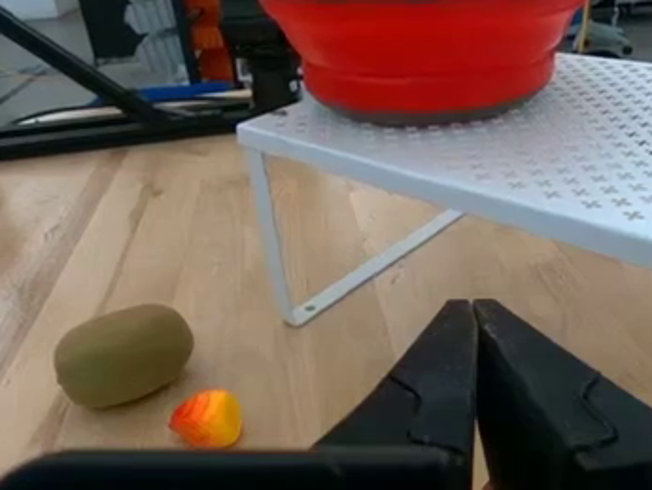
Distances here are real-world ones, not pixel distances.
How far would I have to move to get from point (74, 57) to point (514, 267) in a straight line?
Somewhere around 53.6 cm.
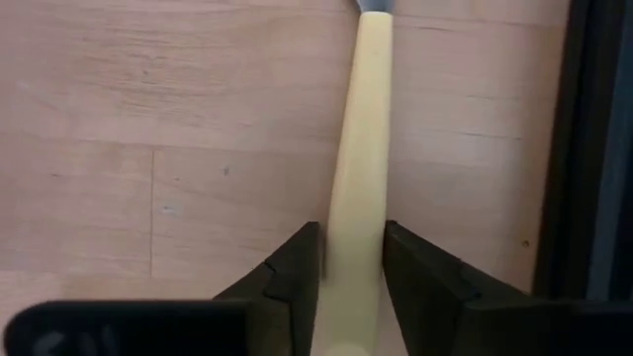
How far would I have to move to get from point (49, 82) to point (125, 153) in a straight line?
Somewhere around 2.9 cm.
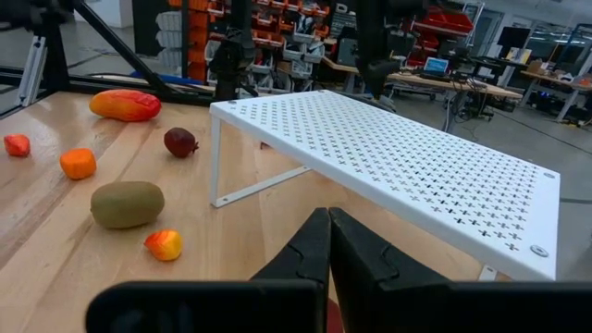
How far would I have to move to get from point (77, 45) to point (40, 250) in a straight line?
Somewhere around 473.7 cm.
